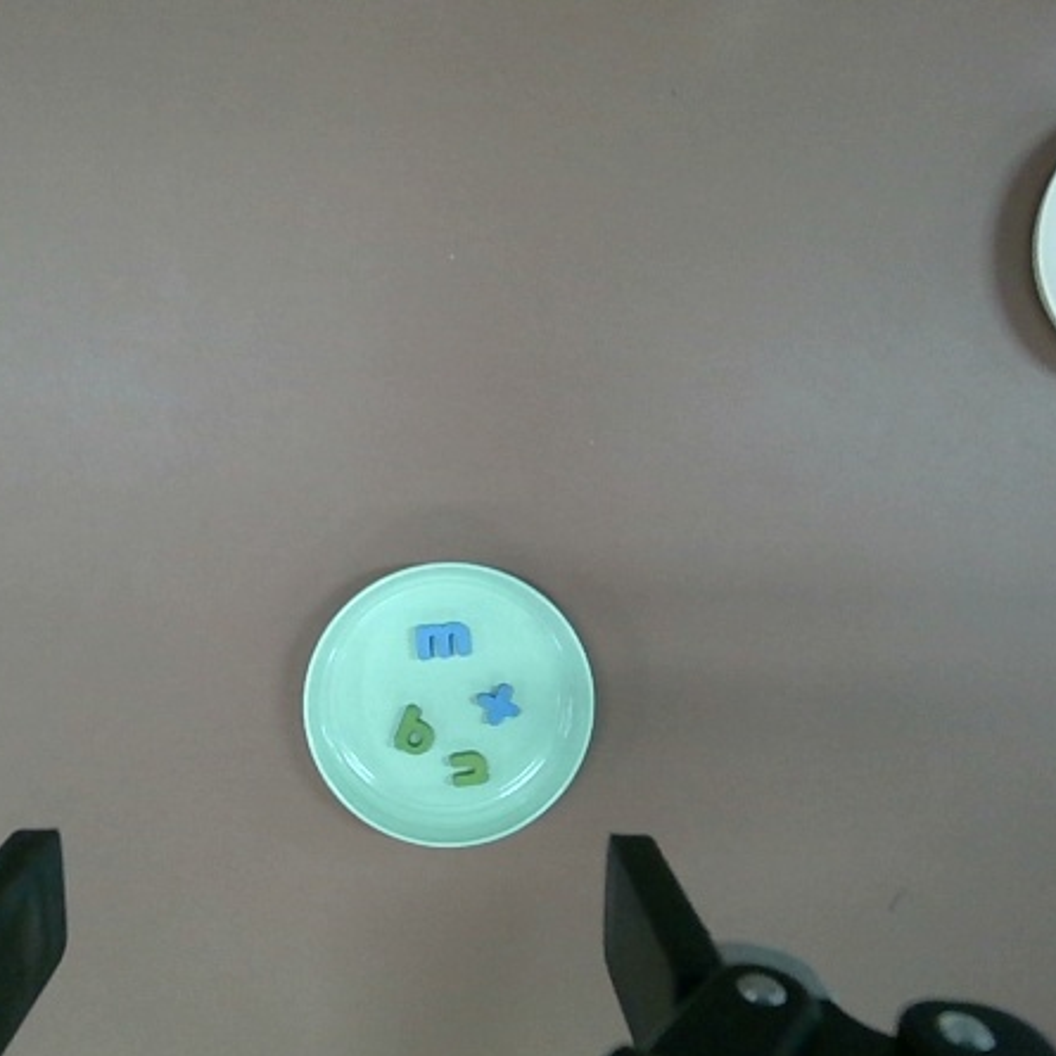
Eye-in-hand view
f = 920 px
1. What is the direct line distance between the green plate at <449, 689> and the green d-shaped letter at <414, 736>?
They're about 4.2 cm apart.
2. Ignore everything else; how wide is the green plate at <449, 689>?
Approximately 19.7 cm.
